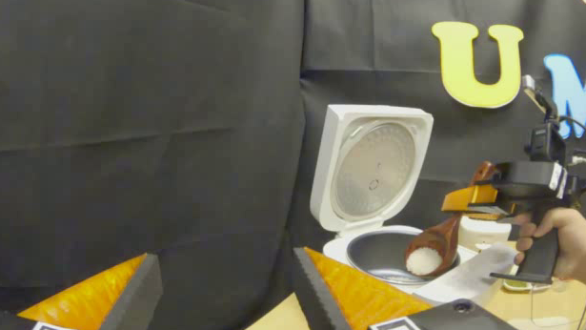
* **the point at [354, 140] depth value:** 512 millimetres.
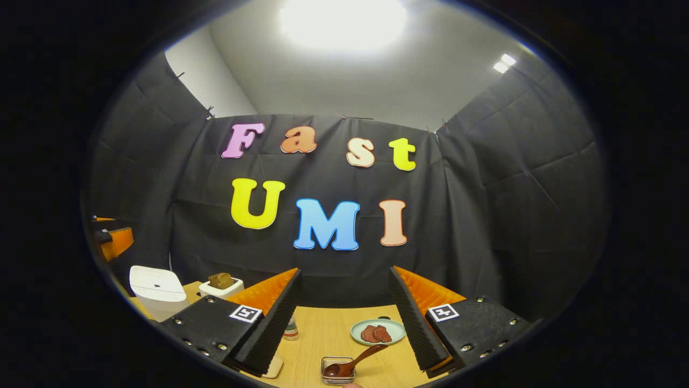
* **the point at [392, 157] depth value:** 1057 millimetres.
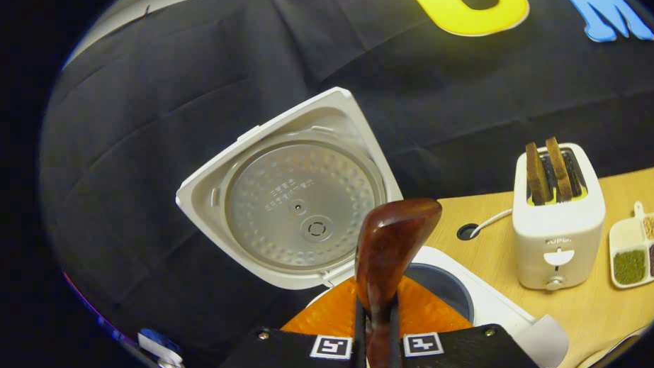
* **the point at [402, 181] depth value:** 798 millimetres.
